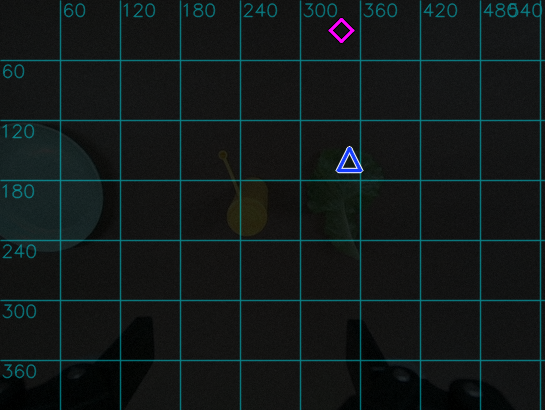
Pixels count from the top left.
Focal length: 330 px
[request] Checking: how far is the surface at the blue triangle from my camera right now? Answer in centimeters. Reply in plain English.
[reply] About 50.0 cm from the camera.
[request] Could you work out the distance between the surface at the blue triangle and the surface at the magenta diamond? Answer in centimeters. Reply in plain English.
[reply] It's about 18.2 cm.
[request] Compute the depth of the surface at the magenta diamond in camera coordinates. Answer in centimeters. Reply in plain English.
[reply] I'd say 46.4 cm.
